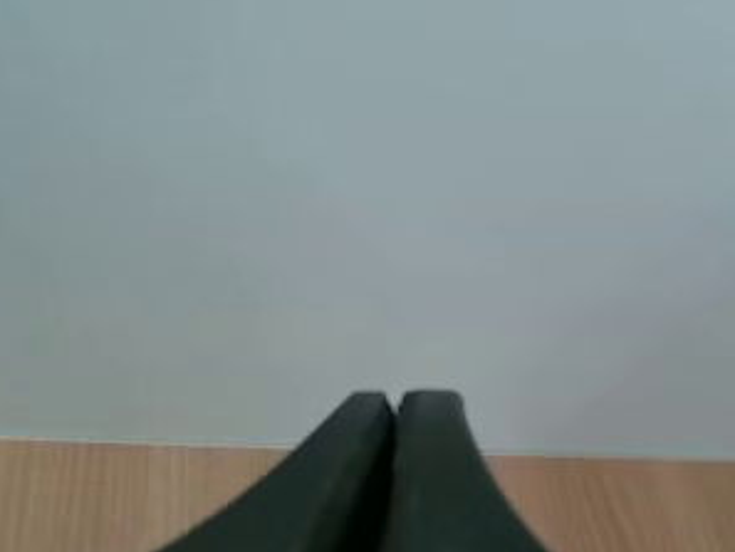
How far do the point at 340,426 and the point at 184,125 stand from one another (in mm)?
267

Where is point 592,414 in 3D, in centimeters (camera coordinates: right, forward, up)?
(12.6, 53.2, -7.7)

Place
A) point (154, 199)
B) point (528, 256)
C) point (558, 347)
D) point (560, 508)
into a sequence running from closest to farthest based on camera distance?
point (154, 199) → point (528, 256) → point (558, 347) → point (560, 508)

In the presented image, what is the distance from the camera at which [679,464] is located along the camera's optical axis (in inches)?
22.62

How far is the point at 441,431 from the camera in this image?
106 mm

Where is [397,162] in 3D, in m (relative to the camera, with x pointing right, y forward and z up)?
(0.012, 0.375, 0.045)

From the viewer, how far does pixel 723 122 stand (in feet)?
1.197

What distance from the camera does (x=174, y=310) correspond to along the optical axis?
0.440m

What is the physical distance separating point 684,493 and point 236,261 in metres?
0.313

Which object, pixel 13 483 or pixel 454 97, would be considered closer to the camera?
pixel 454 97

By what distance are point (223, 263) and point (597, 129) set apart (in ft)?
0.544

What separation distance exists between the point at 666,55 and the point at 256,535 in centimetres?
30.1

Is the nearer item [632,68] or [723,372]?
[632,68]

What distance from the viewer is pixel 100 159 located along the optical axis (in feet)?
1.206

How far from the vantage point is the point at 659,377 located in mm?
508

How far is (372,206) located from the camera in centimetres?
39.4

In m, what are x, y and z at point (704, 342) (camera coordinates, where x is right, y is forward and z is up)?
(0.175, 0.486, -0.035)

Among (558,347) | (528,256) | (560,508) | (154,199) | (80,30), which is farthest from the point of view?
(560,508)

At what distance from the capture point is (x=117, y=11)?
31.5 cm

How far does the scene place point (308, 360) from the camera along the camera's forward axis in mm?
475

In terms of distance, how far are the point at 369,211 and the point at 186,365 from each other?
0.131m

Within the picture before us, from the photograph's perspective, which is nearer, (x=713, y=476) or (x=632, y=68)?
(x=632, y=68)

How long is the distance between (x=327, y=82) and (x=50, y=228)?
0.131 m
